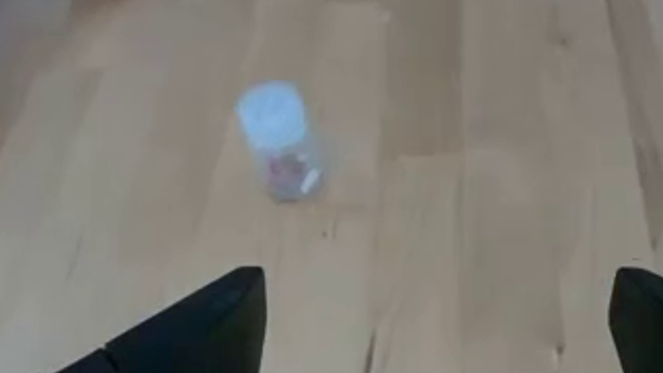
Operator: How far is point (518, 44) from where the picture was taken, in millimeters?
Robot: 413 mm.
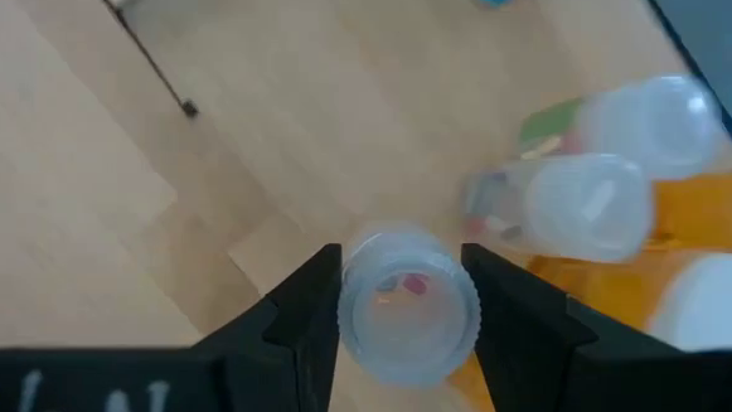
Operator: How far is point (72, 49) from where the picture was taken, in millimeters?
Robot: 263 mm.
